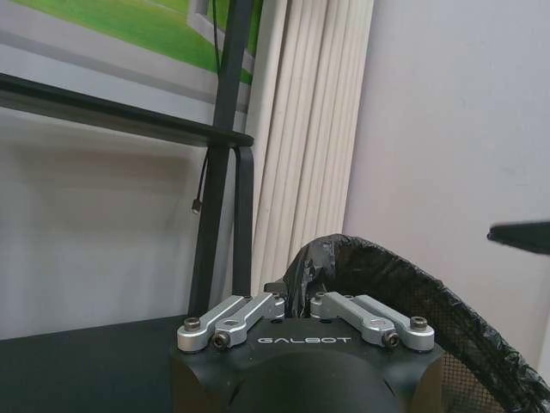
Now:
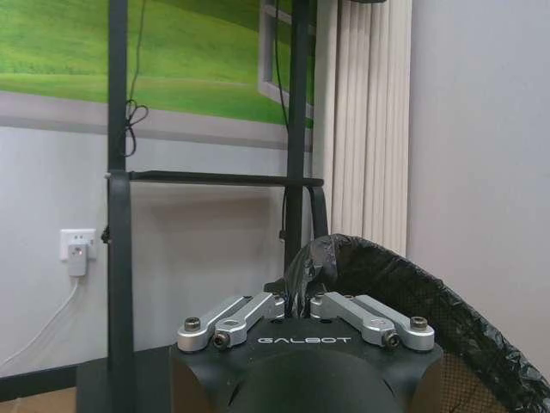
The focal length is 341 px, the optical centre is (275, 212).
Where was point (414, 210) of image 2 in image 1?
[353, 197]
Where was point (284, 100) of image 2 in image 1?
[218, 41]
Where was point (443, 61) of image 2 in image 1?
[405, 33]
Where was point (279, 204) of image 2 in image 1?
[199, 168]
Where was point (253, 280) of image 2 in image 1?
[158, 259]
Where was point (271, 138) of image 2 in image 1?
[197, 87]
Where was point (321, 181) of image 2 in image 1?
[253, 141]
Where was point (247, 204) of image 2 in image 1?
[158, 163]
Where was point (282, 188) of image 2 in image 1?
[204, 149]
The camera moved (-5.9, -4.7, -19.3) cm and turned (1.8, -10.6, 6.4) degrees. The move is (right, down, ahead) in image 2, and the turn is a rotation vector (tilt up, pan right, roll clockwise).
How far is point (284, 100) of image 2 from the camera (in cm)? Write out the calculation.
Same point in image 1: (218, 41)
Lens distortion: small
With the camera's turn undone = (218, 41) rotated by (-1.8, 10.6, -6.4) degrees = (264, 61)
Disparity in y = 61 - 100 = -39 px
Pixels from centre = 61 - 212 = -151 px
Depth = (focal length * move down - pixels from centre * move ahead) / disparity = (341 * (-4.7) - (-151) * (-19.3)) / (-39) = (-1602.7 - 2914.3) / (-39) = -4517 / (-39) = 115.8 cm
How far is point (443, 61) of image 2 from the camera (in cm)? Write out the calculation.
Same point in image 1: (405, 33)
Lens distortion: small
With the camera's turn undone = (405, 33) rotated by (-1.8, 10.6, -6.4) degrees = (458, 14)
Disparity in y = 14 - 61 = -47 px
Pixels from centre = 14 - 212 = -198 px
Depth = (focal length * move down - pixels from centre * move ahead) / disparity = (341 * (-4.7) - (-198) * (-19.3)) / (-47) = (-1602.7 - 3821.4) / (-47) = -5424.1 / (-47) = 115.4 cm
